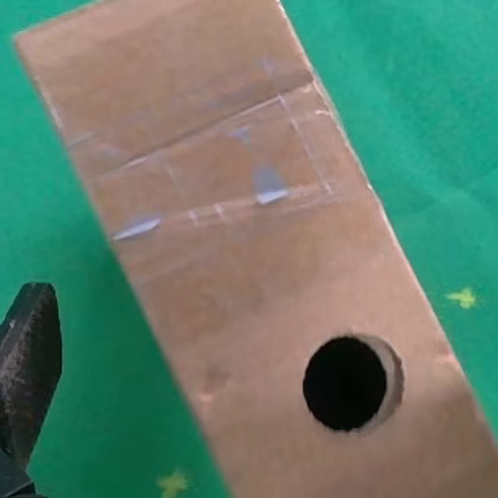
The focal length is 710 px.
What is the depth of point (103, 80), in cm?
13.3
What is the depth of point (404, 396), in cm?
14.0
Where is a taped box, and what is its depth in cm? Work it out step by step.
Position in the image: (321, 380)
Edges: (168, 360), (399, 248)
Apparent size = sqrt((399 - 168)**2 + (360 - 248)**2) = 257 px
Real size ~ 5.0 cm
Distance from the camera = focal length * real size / apparent size = 710 * 5.0 / 257 = 13.8 cm
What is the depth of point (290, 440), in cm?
13.8
